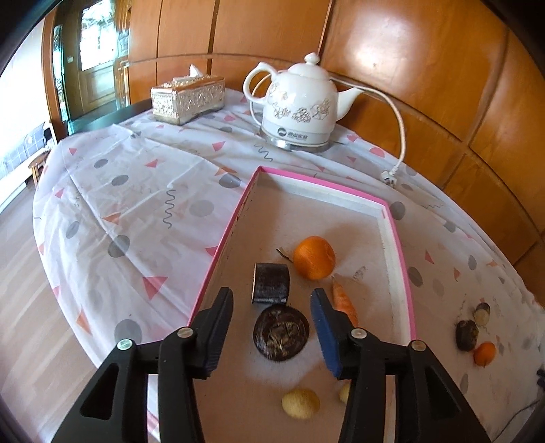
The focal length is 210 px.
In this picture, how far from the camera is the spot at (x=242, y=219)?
23.3 cm
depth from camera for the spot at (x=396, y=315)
17.8 cm
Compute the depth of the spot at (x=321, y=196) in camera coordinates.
27.8 cm
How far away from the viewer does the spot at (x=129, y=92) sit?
83.3 cm
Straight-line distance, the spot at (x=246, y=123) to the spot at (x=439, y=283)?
49.2 cm
